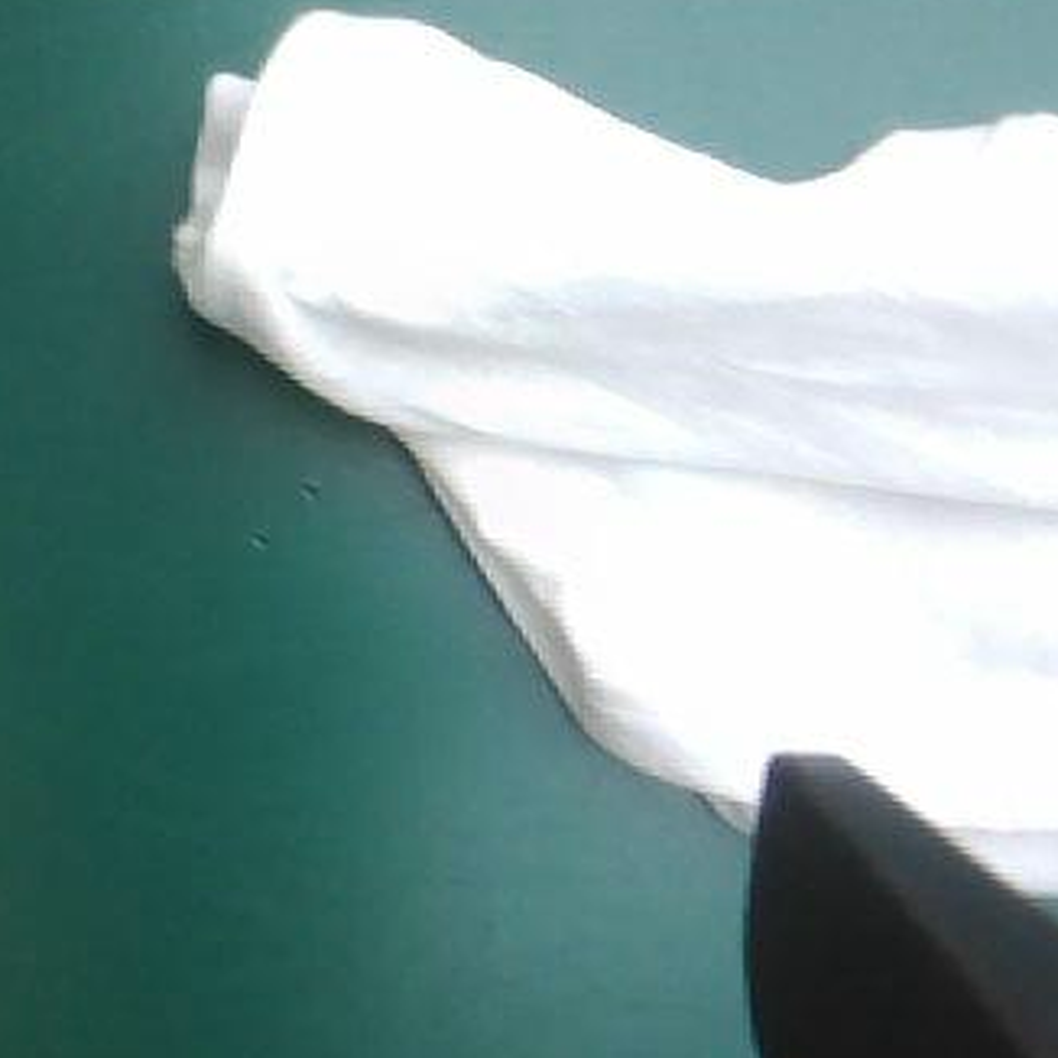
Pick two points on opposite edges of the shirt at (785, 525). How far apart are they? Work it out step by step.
Physical size ≈ 12.3 cm
Edge pixels: (751, 826), (826, 175)
Size in the image = √((826 - 751)² + (826 - 175)²) = 655 px
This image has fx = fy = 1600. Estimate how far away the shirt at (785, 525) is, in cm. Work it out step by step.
Depth = focal length × physical size / size in the image = 1600 × 12.3 / 655 = 30.0 cm
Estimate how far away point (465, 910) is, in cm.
30.6
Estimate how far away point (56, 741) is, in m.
0.31
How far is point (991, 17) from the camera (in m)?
0.31
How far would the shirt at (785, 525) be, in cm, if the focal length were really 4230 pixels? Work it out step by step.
Depth = focal length × physical size / size in the image = 4230 × 12.3 / 655 = 79.4 cm
